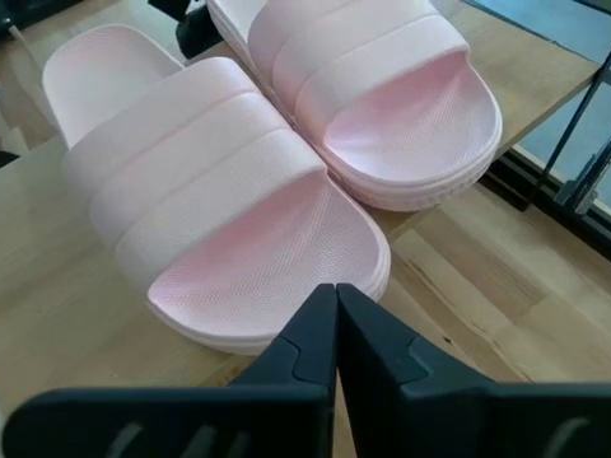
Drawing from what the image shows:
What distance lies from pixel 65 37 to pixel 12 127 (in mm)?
184

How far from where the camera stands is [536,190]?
364 mm

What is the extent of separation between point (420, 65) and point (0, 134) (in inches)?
20.93

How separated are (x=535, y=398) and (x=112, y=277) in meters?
0.209

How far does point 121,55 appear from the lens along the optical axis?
239mm

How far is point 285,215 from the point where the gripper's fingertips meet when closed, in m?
0.081

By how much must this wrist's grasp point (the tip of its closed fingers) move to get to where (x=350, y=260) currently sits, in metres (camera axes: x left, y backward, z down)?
(-0.010, -0.067, -0.005)

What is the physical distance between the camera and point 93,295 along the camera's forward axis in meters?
0.204

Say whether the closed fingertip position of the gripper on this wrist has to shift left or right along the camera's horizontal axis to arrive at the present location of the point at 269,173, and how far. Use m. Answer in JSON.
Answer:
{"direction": "left", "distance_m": 0.024}

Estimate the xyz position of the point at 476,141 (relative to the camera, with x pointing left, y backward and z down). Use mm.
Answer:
(-79, -190, -40)

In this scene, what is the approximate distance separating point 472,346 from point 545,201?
5.81 inches

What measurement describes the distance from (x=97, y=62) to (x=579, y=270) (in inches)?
14.91

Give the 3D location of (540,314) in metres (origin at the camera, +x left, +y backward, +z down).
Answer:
(-0.181, -0.318, 0.066)

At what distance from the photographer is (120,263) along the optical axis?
0.562 feet

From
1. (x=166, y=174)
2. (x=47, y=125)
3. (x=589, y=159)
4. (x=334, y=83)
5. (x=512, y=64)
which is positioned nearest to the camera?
(x=166, y=174)

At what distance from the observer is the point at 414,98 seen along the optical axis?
0.210 meters

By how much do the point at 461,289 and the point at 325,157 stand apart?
19.9 centimetres

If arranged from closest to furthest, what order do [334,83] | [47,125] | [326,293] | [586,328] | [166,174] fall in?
1. [326,293]
2. [166,174]
3. [334,83]
4. [586,328]
5. [47,125]

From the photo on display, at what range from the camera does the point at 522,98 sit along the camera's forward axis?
23.7 centimetres

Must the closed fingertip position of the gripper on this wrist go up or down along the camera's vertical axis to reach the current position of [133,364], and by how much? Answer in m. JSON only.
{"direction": "down", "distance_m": 0.043}

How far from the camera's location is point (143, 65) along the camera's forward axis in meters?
0.239

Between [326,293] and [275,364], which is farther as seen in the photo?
[326,293]

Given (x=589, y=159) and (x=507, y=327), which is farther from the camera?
(x=589, y=159)

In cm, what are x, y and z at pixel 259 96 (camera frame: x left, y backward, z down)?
(2.1, -18.4, -5.9)

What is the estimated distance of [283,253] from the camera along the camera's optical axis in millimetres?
182

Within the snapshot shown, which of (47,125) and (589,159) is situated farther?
(47,125)

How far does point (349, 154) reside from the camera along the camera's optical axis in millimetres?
194
